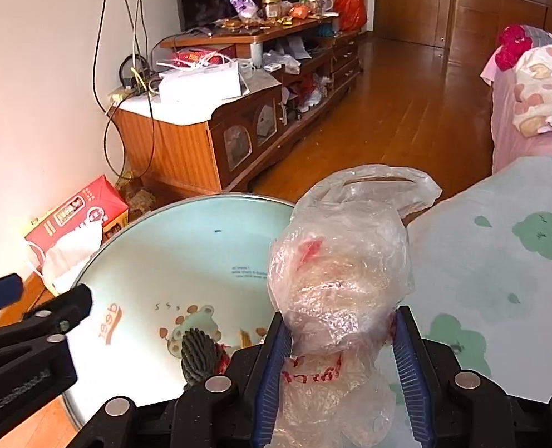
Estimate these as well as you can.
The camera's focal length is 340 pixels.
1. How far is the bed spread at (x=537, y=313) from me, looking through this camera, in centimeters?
15.4 centimetres
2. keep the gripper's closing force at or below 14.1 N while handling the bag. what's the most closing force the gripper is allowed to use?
14.1 N
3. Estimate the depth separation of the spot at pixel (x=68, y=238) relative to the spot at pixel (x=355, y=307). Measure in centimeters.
73.8 centimetres
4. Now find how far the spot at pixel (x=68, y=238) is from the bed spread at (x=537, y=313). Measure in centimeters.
101.3 centimetres
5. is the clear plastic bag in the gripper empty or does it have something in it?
it has something in it
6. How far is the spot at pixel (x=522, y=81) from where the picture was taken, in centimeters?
82.1 centimetres
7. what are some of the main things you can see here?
clear plastic bag, wooden cabinet, cables, red and yellow box, patterned cloth
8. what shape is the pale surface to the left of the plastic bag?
round
